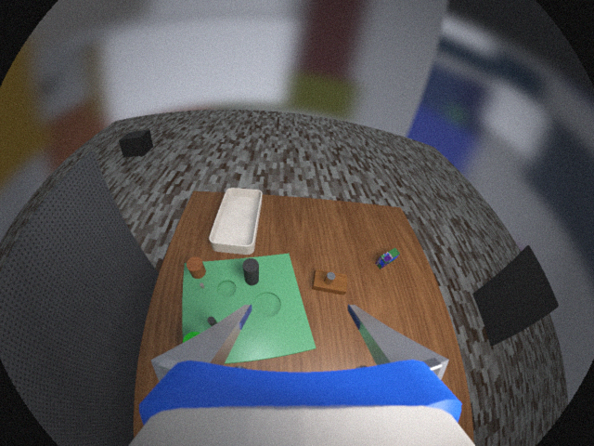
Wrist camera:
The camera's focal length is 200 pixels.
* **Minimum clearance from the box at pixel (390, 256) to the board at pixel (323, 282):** 8.5 cm
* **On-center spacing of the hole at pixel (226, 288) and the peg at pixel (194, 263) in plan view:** 6.3 cm
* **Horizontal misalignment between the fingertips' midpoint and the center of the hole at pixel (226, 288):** 13.2 cm
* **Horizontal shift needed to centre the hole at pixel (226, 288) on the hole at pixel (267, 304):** 7.4 cm
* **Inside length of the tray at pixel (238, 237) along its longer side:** 16.7 cm
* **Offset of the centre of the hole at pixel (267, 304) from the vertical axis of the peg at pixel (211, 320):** 8.8 cm
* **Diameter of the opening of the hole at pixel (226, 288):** 3.3 cm
